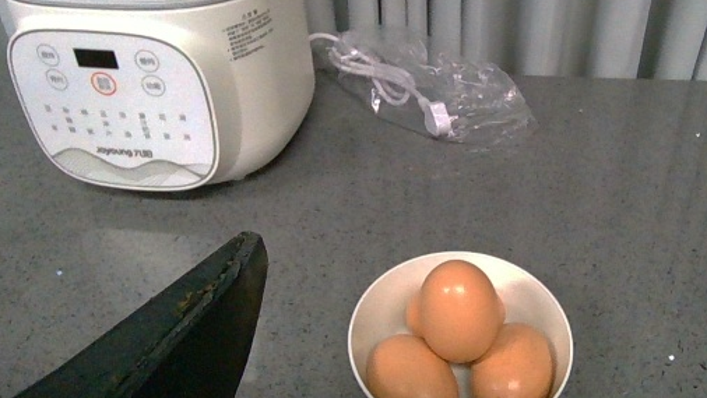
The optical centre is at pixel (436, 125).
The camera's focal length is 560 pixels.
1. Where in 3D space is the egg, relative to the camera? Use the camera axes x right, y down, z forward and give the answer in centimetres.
1.1, 9.0, 27.5
